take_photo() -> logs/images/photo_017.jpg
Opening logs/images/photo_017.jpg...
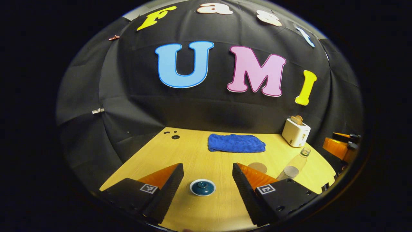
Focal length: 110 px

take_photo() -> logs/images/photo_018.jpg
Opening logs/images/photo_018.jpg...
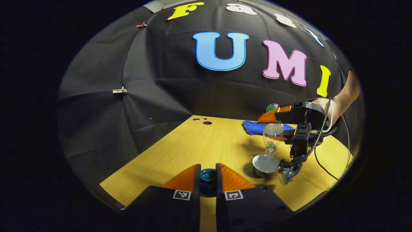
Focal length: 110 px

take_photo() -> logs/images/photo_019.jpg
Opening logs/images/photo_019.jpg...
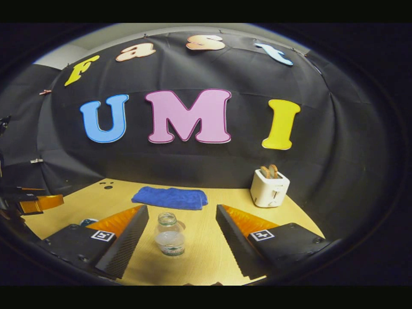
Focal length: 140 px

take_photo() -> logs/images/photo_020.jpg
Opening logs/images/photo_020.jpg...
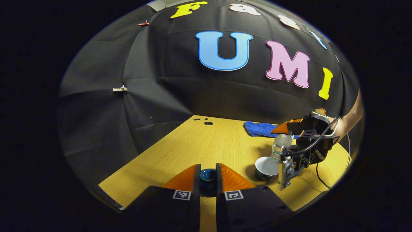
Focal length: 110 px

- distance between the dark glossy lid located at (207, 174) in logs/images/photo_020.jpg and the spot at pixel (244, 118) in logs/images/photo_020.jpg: 60.2 centimeters
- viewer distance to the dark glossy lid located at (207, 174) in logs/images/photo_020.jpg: 11.3 centimeters
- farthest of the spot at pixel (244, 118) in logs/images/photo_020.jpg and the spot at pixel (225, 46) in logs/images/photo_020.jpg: The spot at pixel (244, 118) in logs/images/photo_020.jpg
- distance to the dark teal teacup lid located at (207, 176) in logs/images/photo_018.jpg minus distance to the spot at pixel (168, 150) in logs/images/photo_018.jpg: -19.9 centimeters
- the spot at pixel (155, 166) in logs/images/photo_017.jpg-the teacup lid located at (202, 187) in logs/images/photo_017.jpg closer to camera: The teacup lid located at (202, 187) in logs/images/photo_017.jpg
